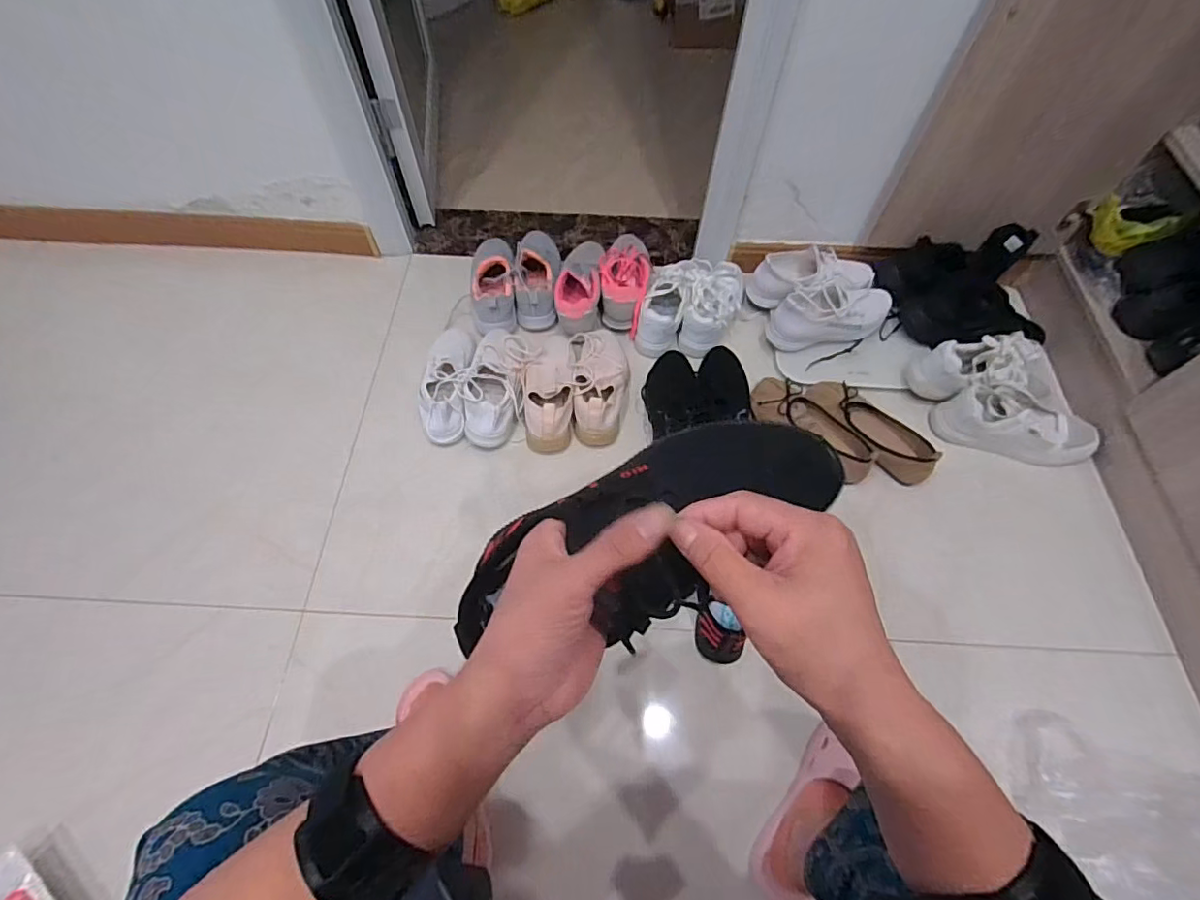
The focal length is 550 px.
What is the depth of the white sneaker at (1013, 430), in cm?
94.6
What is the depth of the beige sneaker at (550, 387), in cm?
97.9
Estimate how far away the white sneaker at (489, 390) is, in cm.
98.2
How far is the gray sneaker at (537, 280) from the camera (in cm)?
110.4
